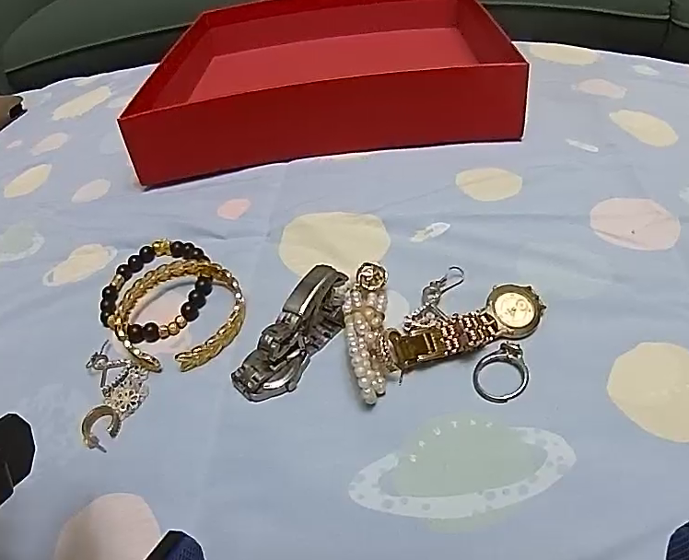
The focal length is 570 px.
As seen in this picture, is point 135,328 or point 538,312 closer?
point 538,312

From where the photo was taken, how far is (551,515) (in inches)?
6.16

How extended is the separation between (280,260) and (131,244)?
95 millimetres

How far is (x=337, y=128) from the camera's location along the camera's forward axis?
321mm

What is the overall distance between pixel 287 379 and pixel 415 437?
0.054 meters

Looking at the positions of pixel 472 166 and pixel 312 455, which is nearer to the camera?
pixel 312 455

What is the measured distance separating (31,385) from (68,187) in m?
0.185

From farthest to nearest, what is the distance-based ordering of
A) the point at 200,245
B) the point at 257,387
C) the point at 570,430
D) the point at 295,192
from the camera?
the point at 295,192 → the point at 200,245 → the point at 257,387 → the point at 570,430

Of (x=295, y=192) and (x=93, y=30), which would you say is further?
(x=93, y=30)

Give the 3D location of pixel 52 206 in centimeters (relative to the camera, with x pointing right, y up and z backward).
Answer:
(-20.3, 5.6, -35.5)

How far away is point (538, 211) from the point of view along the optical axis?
27.0cm

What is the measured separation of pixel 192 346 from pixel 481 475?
0.131 m

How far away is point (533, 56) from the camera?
42.7cm

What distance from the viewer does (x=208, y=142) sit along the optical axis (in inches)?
12.74

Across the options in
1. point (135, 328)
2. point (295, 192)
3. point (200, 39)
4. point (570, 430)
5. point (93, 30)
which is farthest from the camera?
point (93, 30)

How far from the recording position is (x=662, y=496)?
15.3cm

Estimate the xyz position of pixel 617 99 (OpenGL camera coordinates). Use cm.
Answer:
(18.9, 13.6, -36.0)

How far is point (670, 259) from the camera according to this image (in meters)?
0.234

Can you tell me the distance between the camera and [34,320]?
0.879 feet

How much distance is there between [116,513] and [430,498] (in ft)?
0.368

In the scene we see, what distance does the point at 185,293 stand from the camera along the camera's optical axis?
26.3 cm

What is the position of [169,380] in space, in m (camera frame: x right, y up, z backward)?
(-0.072, -0.039, -0.223)

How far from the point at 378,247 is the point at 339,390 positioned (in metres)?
0.082
